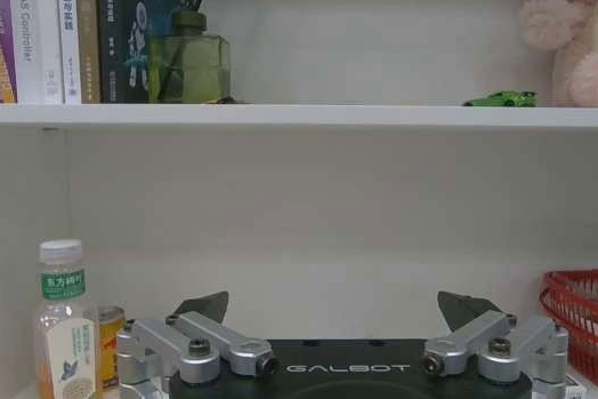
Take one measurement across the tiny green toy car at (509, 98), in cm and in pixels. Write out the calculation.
Physical span: about 6.6 cm
Edges: (475, 98), (536, 98)
Apparent span = 536 - 475 = 61 px
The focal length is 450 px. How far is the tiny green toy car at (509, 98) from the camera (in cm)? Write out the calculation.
Distance = focal length * physical span / apparent span = 450 * 6.6 / 61 = 48.7 cm
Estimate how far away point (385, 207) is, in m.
0.686
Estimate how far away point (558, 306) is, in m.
0.628
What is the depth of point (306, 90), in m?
0.663
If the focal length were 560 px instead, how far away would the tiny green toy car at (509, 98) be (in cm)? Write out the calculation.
Distance = focal length * physical span / apparent span = 560 * 6.6 / 61 = 60.6 cm
